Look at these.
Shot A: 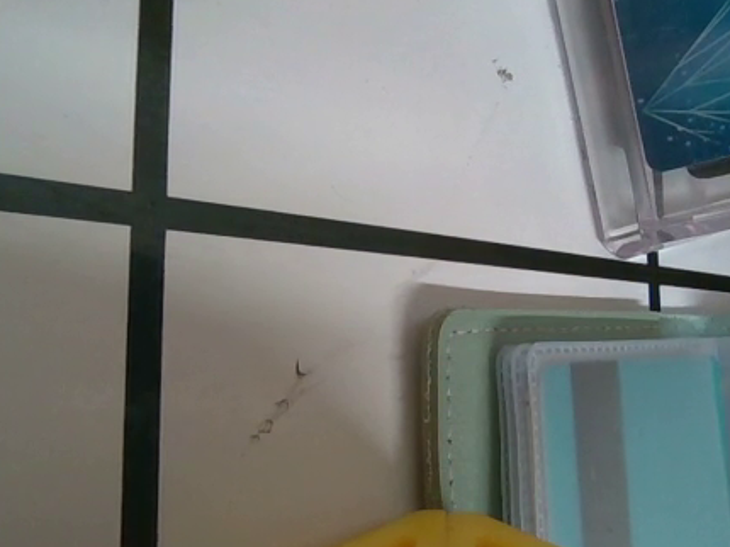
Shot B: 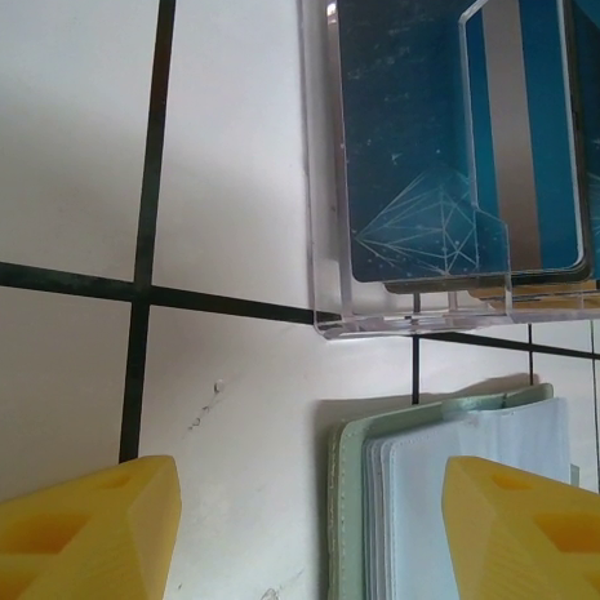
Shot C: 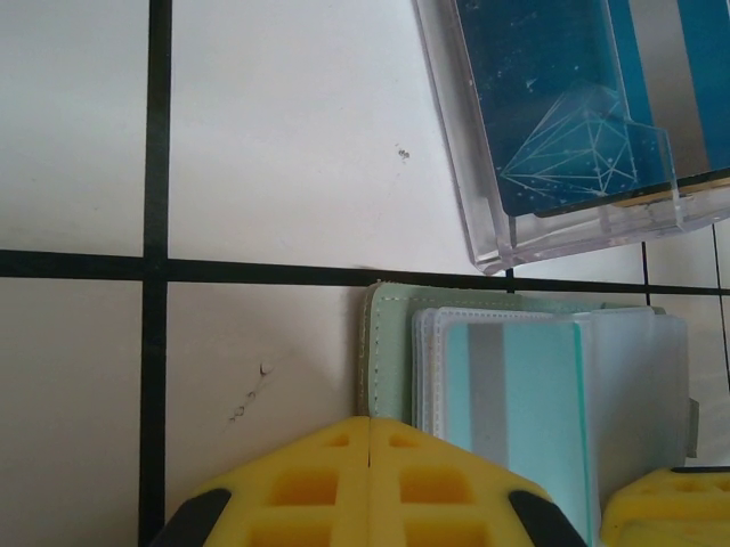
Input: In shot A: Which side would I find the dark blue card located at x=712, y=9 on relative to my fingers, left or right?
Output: Right.
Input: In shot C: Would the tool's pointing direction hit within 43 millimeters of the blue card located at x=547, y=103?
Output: No.
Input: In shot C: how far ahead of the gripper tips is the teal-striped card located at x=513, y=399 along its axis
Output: 17 millimeters.
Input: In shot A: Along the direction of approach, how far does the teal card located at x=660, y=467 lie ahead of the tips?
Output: 21 millimeters.
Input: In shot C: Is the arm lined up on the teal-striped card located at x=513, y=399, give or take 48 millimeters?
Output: Yes.
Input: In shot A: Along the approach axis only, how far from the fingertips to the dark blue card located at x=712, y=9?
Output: 58 millimeters.
